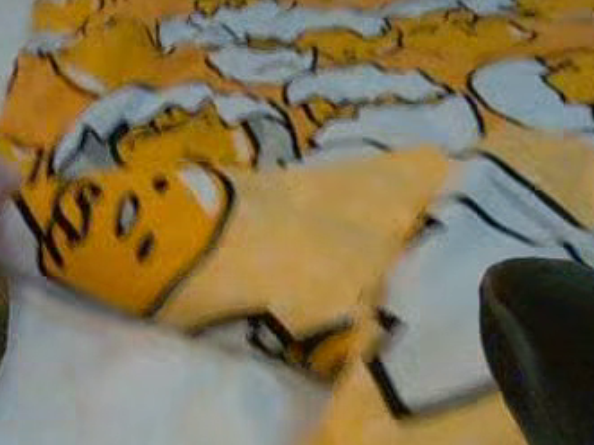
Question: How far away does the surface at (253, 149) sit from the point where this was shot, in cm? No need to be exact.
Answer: 50 cm

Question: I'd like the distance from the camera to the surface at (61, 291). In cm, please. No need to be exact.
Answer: 37 cm

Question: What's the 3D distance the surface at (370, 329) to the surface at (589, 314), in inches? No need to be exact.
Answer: 8 in

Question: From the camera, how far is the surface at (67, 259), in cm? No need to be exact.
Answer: 37 cm

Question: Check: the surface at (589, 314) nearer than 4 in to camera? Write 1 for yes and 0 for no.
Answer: 1

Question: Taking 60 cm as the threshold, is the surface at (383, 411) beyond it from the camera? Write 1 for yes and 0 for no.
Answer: 0

